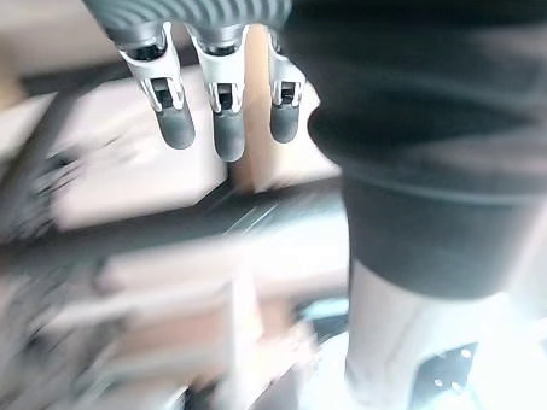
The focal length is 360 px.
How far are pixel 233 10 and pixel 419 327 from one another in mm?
66

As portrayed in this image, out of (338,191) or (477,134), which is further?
(338,191)

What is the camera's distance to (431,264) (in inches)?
2.47

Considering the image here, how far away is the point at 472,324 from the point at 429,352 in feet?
0.041

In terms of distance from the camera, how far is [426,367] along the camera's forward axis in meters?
0.073

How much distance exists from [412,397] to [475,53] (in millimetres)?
66

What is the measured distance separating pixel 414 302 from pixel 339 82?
0.041m

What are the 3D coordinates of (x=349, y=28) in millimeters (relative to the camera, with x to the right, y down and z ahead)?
(11, -25, 51)

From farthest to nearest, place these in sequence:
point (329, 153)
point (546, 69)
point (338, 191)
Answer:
1. point (338, 191)
2. point (329, 153)
3. point (546, 69)

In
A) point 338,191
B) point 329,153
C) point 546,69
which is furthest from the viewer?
point 338,191

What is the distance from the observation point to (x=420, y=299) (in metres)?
0.066

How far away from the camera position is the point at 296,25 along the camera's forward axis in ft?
0.197

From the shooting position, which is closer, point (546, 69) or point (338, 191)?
point (546, 69)

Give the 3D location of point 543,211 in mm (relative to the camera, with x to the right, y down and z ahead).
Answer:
(35, 1, 50)

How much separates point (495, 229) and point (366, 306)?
33 mm

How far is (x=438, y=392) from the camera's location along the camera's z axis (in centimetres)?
7.4

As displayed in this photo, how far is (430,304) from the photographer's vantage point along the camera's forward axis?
6.5 cm

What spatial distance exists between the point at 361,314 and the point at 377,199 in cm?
2.6

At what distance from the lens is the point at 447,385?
0.239 feet

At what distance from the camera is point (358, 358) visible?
0.288 feet

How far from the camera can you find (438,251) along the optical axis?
6.1cm

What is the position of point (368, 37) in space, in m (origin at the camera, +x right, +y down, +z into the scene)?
(0.013, -0.024, 0.052)

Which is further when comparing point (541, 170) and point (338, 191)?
point (338, 191)
